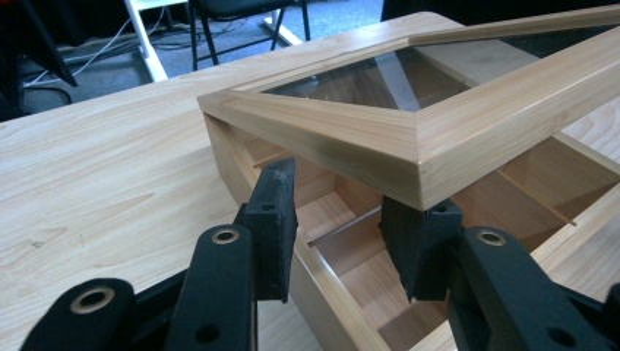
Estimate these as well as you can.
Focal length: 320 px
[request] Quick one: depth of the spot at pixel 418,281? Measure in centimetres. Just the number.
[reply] 8.0
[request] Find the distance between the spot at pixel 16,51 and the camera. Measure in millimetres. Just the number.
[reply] 1471
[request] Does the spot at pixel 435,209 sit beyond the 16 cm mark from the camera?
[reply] No
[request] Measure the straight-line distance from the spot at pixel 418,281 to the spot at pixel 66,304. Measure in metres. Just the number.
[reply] 0.075
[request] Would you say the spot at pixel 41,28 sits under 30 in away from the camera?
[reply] No
